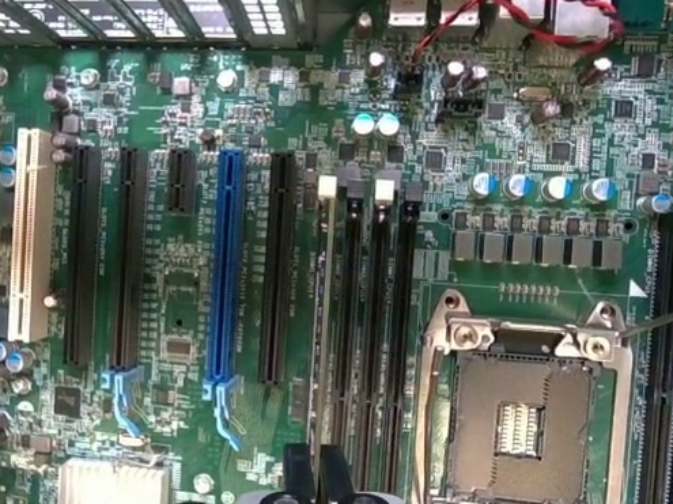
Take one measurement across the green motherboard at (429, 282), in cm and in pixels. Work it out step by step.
Physical size ≈ 23.2 cm
Edge pixels: (50, 297), (649, 274)
Size in the image = √((649 − 50)² + (297 − 274)²) = 599 px
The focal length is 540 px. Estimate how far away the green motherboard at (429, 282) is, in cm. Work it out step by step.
Depth = focal length × physical size / size in the image = 540 × 23.2 / 599 = 20.9 cm
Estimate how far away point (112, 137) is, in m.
0.223
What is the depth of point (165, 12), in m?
0.191
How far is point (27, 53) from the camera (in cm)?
22.7
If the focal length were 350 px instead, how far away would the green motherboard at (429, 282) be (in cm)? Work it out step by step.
Depth = focal length × physical size / size in the image = 350 × 23.2 / 599 = 13.6 cm
